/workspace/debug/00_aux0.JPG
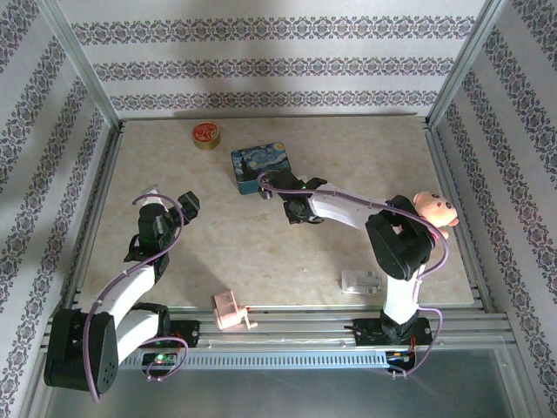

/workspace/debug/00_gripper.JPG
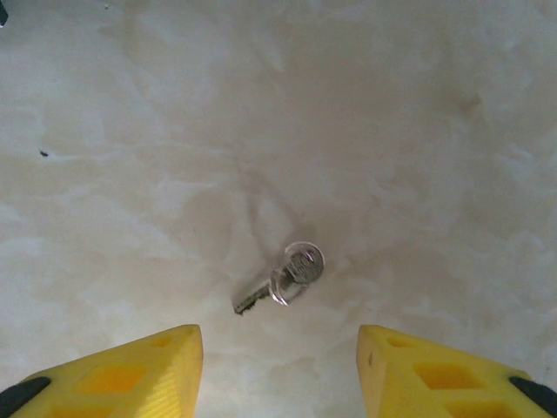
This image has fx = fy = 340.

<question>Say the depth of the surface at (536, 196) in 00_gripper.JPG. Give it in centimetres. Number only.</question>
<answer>15.3</answer>
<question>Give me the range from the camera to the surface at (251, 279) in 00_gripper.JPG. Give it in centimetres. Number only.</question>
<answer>13.1</answer>
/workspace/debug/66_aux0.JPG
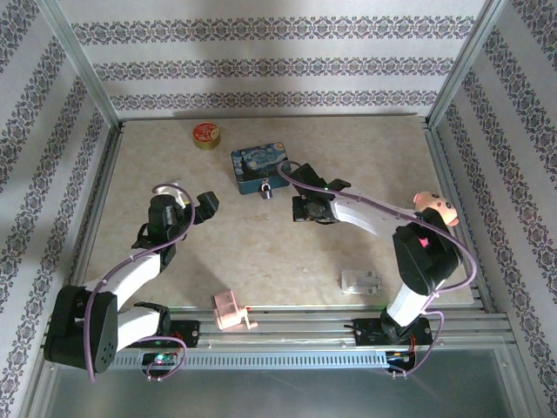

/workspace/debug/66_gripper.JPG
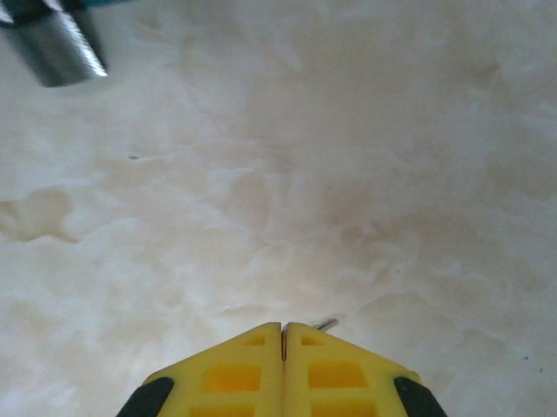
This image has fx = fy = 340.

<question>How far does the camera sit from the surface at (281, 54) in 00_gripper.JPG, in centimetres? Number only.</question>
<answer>12.8</answer>
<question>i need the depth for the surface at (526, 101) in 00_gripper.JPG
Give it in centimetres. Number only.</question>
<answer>14.9</answer>
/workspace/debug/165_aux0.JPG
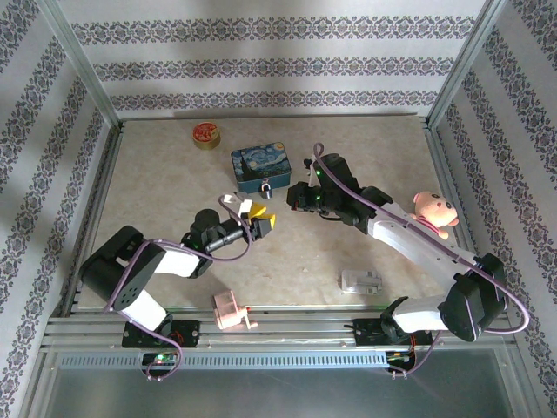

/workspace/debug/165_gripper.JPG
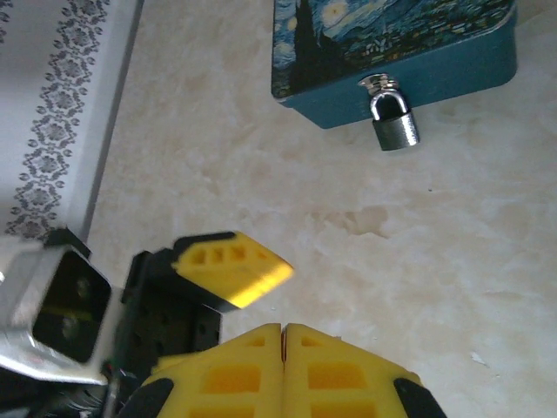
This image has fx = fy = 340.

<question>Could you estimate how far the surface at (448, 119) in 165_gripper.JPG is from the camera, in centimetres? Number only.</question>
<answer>27.2</answer>
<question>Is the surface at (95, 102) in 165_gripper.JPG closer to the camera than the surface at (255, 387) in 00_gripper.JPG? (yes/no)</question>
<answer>No</answer>
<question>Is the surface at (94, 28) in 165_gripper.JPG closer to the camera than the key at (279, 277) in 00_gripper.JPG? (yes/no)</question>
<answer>No</answer>
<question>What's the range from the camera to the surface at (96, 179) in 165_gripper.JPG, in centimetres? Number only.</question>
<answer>65.4</answer>
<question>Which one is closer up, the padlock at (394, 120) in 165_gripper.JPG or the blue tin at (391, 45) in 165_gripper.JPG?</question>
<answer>blue tin</answer>
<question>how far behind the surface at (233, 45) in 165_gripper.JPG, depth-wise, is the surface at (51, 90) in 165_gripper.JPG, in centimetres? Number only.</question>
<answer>14.4</answer>
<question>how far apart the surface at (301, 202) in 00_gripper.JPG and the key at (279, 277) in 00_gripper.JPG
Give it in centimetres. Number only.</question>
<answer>3.0</answer>
